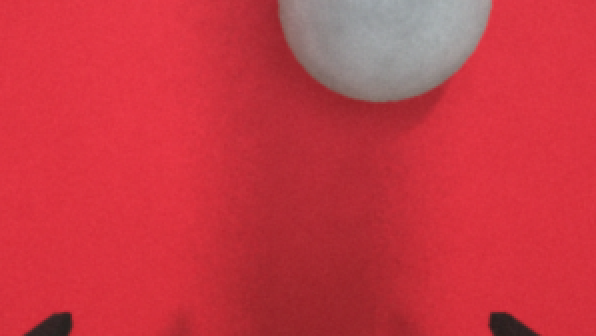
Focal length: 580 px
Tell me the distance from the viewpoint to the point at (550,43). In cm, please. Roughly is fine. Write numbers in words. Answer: twenty-three centimetres
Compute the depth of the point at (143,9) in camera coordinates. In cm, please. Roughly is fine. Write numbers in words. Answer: twenty-three centimetres
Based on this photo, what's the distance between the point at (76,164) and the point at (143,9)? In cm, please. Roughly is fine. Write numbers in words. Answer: eight centimetres
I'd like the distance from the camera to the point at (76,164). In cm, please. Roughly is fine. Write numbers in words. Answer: twenty-six centimetres
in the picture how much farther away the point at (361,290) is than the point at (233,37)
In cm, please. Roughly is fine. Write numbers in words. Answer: four centimetres
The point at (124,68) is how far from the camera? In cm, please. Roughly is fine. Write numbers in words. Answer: twenty-four centimetres
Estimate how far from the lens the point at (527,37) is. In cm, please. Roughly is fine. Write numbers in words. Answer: twenty-three centimetres
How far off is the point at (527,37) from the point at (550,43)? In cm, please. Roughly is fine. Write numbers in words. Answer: one centimetre
